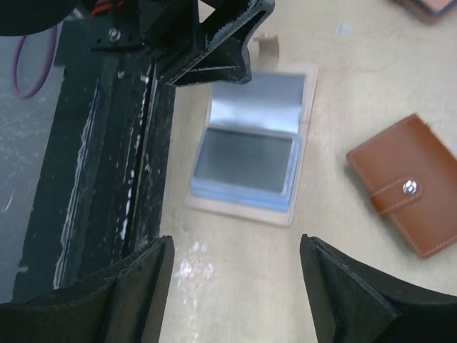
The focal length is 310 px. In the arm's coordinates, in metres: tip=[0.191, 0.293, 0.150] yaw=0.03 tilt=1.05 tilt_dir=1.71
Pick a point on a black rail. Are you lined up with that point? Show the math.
Black rail: pixel (104, 179)
Going straight down, the gripper lands at: (265, 238)
Error right in the picture ≈ -0.169 m
Error up in the picture ≈ 0.062 m
Picture right, in the arm's axes = (cos(yaw), sin(yaw)) = (cos(0.03), sin(0.03)) = (1.000, 0.030)
Picture up, in the arm's axes = (-sin(yaw), cos(yaw)) = (-0.030, 1.000)
Move = error right · picture right + error up · picture up = -0.169 · (1.000, 0.030) + 0.062 · (-0.030, 1.000) = (-0.171, 0.057) m
Target = tip + move = (0.191, 0.293) + (-0.171, 0.057) = (0.020, 0.350) m
Length of the move = √((-0.171)² + 0.057²) = 0.180 m
Lined up (within 0.02 m)? 0.180 ≥ 0.02, so no
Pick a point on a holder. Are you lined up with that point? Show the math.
Holder: pixel (250, 161)
Going straight down, the gripper lands at: (265, 238)
Error right in the picture ≈ -0.013 m
Error up in the picture ≈ 0.072 m
Picture right, in the arm's axes = (cos(yaw), sin(yaw)) = (cos(0.03), sin(0.03)) = (1.000, 0.030)
Picture up, in the arm's axes = (-sin(yaw), cos(yaw)) = (-0.030, 1.000)
Move = error right · picture right + error up · picture up = -0.013 · (1.000, 0.030) + 0.072 · (-0.030, 1.000) = (-0.015, 0.072) m
Target = tip + move = (0.191, 0.293) + (-0.015, 0.072) = (0.176, 0.365) m
Length of the move = √((-0.015)² + 0.072²) = 0.074 m
Lined up (within 0.02 m)? 0.074 ≥ 0.02, so no
